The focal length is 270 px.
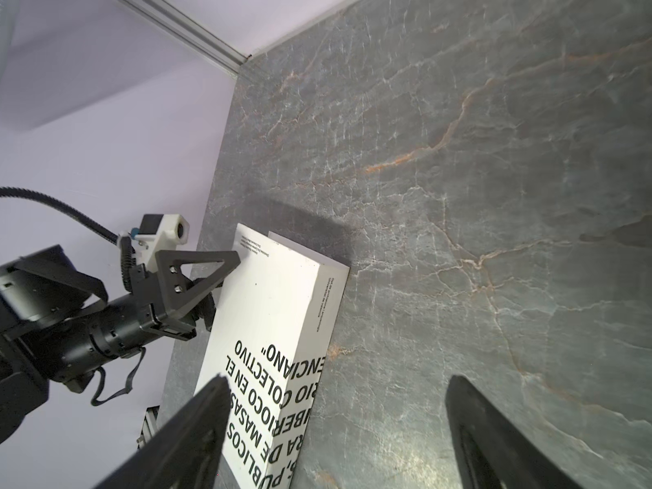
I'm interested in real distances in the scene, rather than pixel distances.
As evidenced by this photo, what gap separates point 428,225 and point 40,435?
2.403 ft

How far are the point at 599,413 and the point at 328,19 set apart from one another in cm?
44.4

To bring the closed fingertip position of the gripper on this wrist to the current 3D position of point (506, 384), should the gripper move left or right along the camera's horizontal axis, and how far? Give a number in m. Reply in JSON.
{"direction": "right", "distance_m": 0.106}

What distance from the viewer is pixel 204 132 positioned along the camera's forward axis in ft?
1.881

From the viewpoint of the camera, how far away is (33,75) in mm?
425

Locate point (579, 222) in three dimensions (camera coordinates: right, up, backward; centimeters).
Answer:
(14.3, 1.2, -14.9)

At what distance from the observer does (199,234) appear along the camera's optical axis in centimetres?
59.3

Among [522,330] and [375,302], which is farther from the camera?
[375,302]

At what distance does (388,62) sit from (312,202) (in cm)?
15.7

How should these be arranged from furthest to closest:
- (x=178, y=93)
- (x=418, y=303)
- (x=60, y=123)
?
(x=178, y=93) > (x=60, y=123) > (x=418, y=303)

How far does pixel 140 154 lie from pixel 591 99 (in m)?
0.622

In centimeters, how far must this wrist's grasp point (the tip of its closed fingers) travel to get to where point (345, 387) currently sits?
17.2

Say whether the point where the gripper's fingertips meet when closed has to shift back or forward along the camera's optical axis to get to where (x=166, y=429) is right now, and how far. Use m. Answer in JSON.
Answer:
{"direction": "back", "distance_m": 0.019}

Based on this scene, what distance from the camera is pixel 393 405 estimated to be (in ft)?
0.705

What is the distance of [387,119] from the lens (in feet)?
0.853

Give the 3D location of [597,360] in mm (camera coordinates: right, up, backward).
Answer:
(140, -56, -138)

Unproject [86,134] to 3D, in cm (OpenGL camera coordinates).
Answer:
(-39.9, 17.2, -46.9)

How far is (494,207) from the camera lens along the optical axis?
182 millimetres

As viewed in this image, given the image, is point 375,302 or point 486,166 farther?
point 375,302

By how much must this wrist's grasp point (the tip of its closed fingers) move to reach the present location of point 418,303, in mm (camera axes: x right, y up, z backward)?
(69, 5, -116)

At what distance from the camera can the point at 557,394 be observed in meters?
0.147

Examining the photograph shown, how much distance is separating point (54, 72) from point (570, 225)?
0.674 m

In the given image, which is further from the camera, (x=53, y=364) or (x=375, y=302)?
(x=53, y=364)

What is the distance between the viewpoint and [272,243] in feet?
0.951

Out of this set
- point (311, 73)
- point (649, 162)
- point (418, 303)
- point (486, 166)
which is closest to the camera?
point (649, 162)

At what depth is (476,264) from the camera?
0.607 feet

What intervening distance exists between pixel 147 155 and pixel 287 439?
0.513 metres
